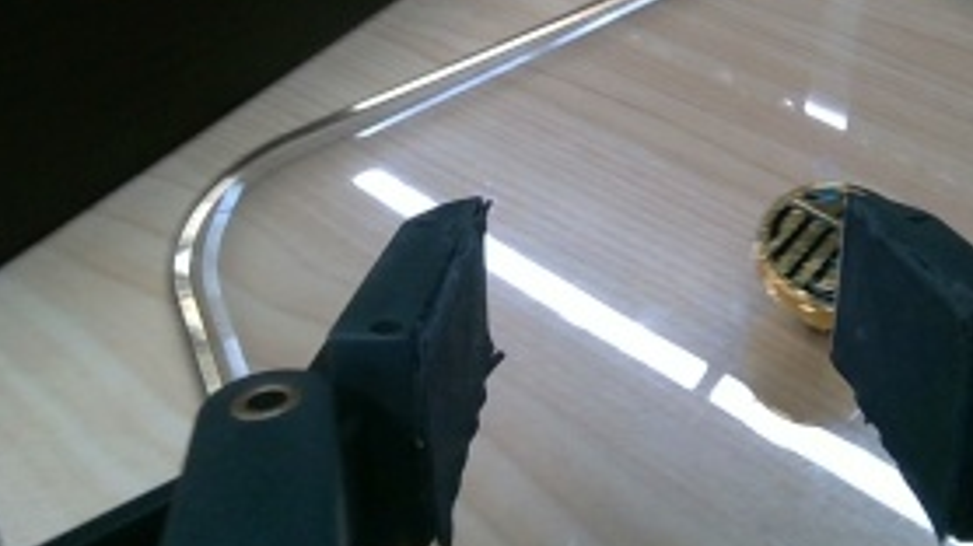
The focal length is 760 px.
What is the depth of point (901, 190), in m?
0.197
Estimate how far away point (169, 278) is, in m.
0.194
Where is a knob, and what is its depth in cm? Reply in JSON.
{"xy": [799, 250], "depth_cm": 15.0}
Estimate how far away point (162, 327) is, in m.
0.184
